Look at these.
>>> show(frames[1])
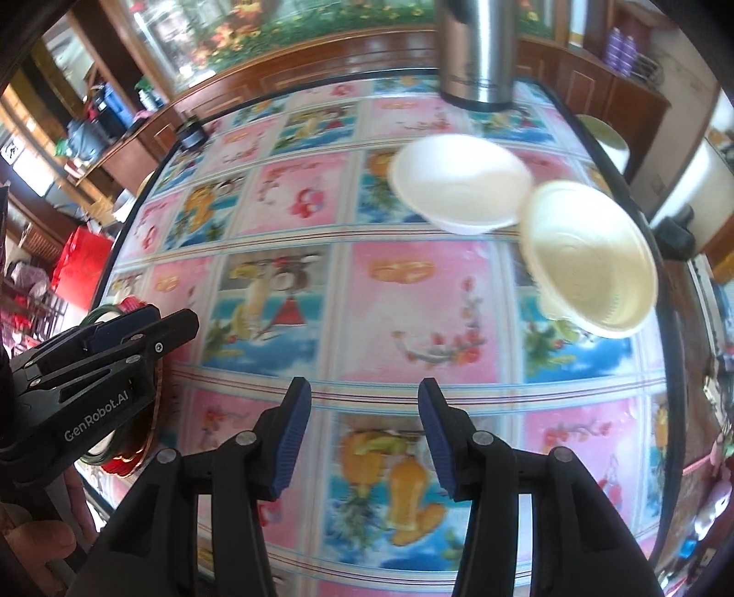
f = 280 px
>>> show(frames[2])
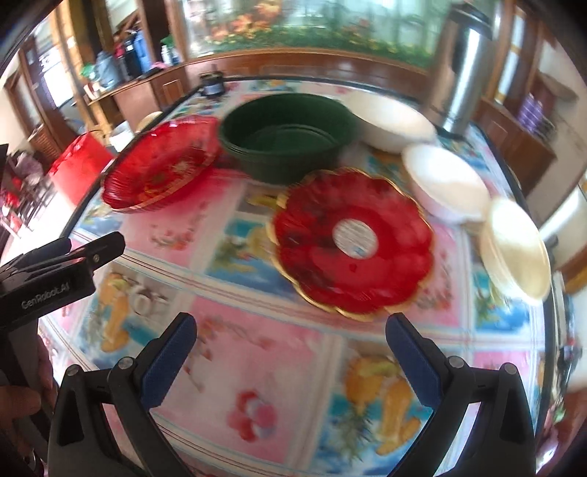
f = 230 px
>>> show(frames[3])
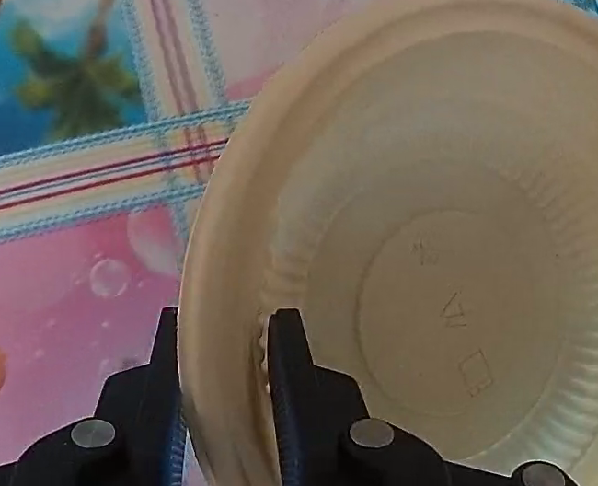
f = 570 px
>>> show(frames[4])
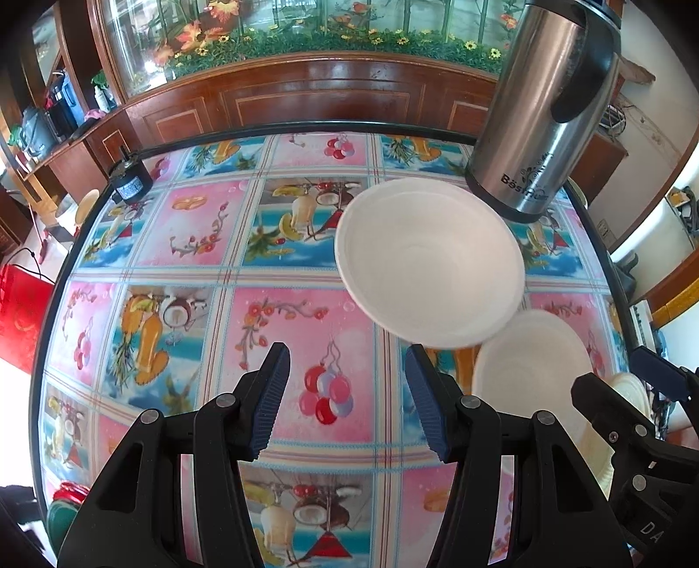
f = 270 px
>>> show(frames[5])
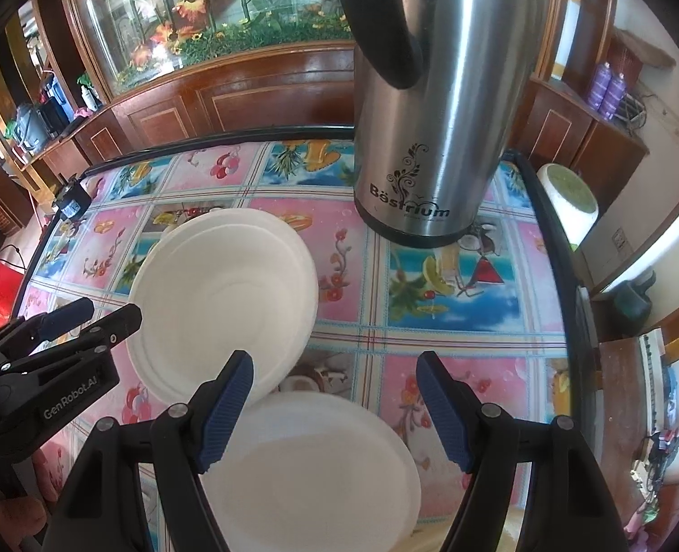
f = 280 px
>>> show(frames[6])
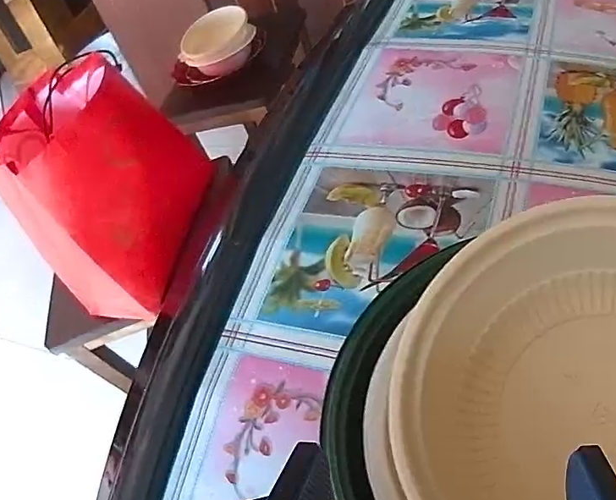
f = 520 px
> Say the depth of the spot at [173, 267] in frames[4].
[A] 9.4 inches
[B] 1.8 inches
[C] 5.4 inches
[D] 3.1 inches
A
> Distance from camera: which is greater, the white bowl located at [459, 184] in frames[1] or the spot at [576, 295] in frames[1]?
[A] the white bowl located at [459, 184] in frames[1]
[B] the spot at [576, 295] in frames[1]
A
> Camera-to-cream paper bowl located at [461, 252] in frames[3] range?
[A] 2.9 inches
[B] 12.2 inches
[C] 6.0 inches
C
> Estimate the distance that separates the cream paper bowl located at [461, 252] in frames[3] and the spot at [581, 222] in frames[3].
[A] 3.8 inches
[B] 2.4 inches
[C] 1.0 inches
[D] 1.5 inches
D
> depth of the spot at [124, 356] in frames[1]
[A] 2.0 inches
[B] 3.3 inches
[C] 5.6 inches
B
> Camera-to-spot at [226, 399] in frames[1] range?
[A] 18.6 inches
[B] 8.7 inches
B
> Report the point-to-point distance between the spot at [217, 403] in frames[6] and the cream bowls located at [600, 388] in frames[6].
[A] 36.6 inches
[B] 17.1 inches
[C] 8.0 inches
C
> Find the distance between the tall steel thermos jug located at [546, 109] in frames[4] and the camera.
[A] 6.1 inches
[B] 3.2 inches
A
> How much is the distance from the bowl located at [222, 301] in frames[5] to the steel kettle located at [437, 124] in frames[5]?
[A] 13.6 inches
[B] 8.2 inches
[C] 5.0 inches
B
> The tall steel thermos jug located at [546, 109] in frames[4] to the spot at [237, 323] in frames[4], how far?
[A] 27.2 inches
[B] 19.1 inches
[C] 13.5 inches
C
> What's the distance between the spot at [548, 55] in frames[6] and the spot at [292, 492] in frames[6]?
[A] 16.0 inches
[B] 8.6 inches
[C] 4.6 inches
A
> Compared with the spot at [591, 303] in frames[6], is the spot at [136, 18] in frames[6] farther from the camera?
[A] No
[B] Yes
B
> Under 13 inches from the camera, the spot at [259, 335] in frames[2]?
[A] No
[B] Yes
B
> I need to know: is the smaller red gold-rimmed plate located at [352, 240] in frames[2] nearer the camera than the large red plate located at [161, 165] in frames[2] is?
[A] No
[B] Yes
B
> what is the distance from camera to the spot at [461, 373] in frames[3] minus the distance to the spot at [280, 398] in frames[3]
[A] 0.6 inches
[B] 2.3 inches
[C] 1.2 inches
B
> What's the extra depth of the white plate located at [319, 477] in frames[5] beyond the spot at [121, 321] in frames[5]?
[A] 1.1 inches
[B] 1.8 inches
A
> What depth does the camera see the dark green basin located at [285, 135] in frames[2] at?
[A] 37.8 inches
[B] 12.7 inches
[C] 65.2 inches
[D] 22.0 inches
B
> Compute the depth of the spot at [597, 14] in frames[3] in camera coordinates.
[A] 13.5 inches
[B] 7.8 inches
B
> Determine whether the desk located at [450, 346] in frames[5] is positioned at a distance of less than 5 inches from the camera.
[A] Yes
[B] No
B
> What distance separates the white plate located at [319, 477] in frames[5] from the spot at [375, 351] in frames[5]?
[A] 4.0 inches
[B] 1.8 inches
A
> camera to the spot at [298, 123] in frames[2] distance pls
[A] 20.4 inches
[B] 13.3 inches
B
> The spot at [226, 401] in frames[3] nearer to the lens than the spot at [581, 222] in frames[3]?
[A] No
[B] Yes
B
